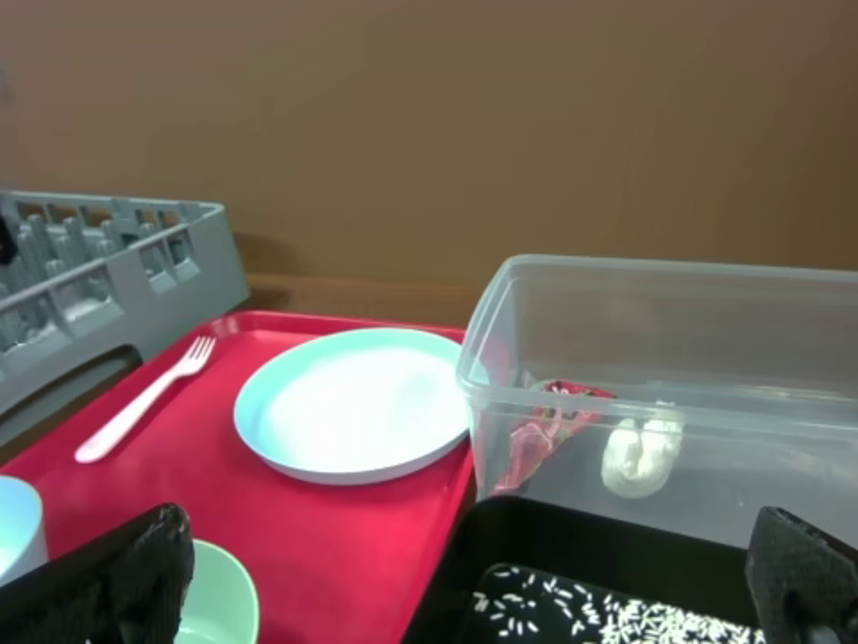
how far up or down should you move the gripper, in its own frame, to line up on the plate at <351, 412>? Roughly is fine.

172 mm down

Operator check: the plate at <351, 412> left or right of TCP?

left

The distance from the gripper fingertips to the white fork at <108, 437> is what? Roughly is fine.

409 mm

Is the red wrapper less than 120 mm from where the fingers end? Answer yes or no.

no

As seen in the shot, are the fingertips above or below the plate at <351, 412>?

below

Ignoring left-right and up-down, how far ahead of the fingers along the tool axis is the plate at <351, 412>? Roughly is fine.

294 mm

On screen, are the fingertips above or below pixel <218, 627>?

above

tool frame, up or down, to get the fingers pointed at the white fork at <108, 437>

down

